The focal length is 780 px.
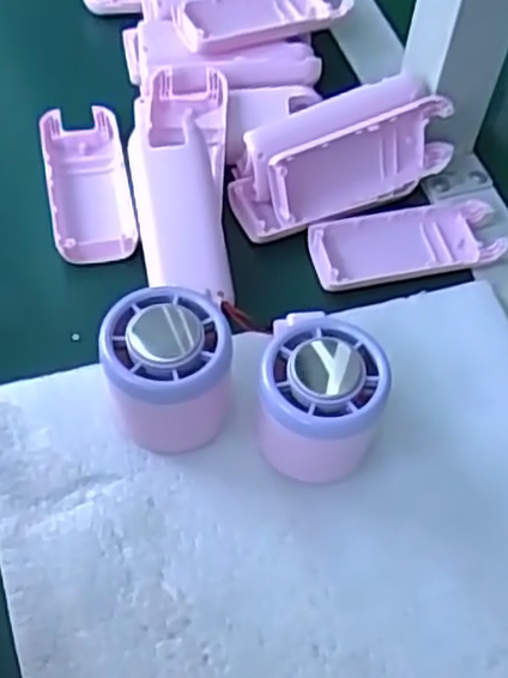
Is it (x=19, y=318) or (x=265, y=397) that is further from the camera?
(x=19, y=318)

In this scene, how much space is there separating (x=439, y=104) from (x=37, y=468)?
0.939 feet

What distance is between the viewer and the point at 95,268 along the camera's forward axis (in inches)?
17.47

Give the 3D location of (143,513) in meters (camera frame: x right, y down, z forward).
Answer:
(-0.050, 0.079, 0.346)

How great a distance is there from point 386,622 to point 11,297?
25.8 centimetres

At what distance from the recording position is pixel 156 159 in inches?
17.59

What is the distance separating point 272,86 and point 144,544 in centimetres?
28.9

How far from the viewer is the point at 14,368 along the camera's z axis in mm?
396

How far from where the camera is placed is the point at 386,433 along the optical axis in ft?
1.236

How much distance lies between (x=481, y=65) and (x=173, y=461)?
281mm

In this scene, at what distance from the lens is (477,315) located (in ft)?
1.369

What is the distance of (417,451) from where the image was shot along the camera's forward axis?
1.212ft

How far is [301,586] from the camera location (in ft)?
1.080

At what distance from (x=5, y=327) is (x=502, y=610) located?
28.3cm

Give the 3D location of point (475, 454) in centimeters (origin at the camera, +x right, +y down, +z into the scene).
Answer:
(10.5, 5.6, 36.8)

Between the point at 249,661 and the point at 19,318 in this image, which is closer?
the point at 249,661

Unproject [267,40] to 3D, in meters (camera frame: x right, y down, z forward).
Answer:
(0.009, -0.171, 0.518)

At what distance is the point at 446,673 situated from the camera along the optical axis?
30.7cm

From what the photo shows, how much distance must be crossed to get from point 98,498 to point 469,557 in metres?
0.170

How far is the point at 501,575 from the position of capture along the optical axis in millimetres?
332
